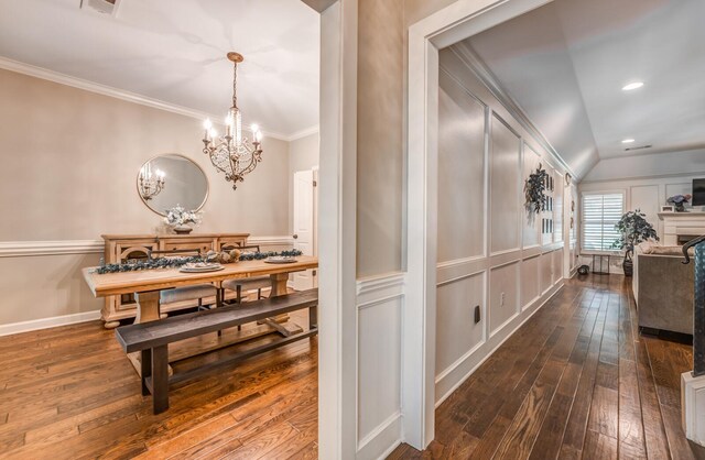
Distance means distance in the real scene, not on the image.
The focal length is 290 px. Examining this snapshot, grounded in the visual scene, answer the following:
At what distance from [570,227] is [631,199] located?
1922 millimetres

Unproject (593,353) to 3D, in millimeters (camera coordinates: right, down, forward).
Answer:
(2152, 1108, 2598)

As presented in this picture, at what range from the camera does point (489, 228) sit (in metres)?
2.50

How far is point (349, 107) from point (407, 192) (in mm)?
546

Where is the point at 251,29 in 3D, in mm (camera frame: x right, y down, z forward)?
(-850, -1695, 2449)

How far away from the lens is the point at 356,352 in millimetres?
1284

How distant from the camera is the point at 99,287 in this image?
1.83 m

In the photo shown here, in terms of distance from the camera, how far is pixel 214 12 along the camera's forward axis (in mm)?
2254

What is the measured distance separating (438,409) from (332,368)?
103 cm

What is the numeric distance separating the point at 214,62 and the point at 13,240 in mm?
2812

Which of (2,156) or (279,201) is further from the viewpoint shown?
(279,201)

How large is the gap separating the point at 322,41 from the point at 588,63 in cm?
261

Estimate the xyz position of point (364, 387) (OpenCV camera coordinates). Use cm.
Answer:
(5, 73, 134)

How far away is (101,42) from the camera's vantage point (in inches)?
105

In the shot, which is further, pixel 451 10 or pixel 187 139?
pixel 187 139

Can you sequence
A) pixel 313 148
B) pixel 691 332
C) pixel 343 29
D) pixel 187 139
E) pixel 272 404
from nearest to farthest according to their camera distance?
pixel 343 29, pixel 272 404, pixel 691 332, pixel 187 139, pixel 313 148

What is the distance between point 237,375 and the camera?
2240 millimetres

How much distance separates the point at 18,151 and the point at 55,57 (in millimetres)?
1058

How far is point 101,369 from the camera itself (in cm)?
230

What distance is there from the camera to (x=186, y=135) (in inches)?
165

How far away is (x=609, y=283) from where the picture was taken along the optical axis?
18.9 feet

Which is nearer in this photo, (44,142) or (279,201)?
(44,142)

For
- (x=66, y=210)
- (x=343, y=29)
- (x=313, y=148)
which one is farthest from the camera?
(x=313, y=148)
